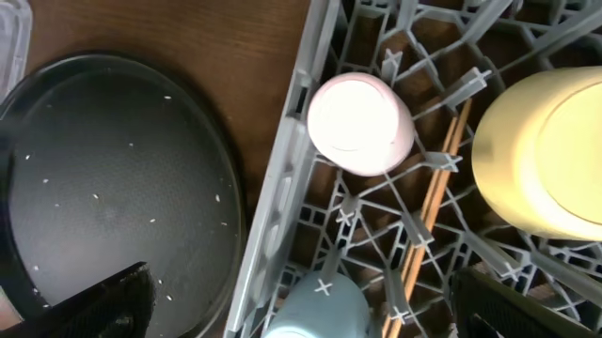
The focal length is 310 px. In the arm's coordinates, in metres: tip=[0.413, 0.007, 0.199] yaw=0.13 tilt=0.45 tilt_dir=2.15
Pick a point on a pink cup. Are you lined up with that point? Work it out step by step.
Pink cup: at (360, 125)
Where the gripper would land: (341, 203)
Gap right in the picture ≈ 0.018 m
Gap up in the picture ≈ 0.059 m
Picture right, in the arm's axes = (cos(yaw), sin(yaw)) = (cos(0.13), sin(0.13)) = (0.992, 0.130)
Picture up, in the arm's axes = (-sin(yaw), cos(yaw)) = (-0.130, 0.992)
Move = gap right × picture right + gap up × picture up = 0.018 × (0.992, 0.130) + 0.059 × (-0.130, 0.992) = (0.010, 0.061) m
Goal = tip + move = (0.413, 0.007) + (0.010, 0.061) = (0.423, 0.068) m
Length of the move = √(0.010² + 0.061²) = 0.062 m
Lined up (within 0.02 m)? 0.062 ≥ 0.02, so no
